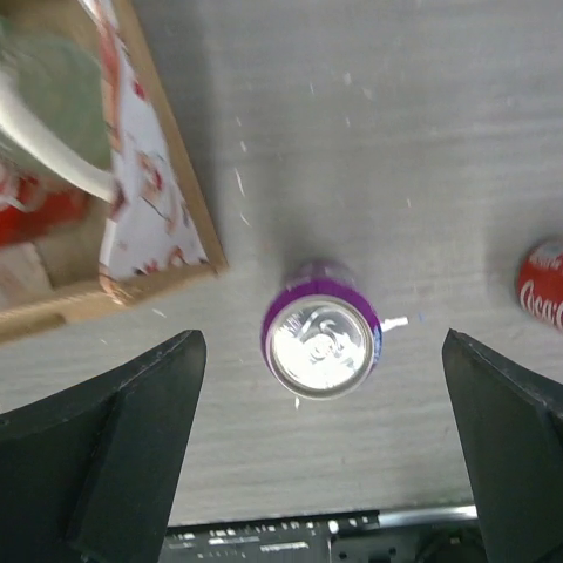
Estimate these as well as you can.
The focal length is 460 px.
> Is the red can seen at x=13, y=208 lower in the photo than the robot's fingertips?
no
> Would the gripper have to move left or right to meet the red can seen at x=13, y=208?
left
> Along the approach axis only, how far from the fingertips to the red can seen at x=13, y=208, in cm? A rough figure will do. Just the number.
10
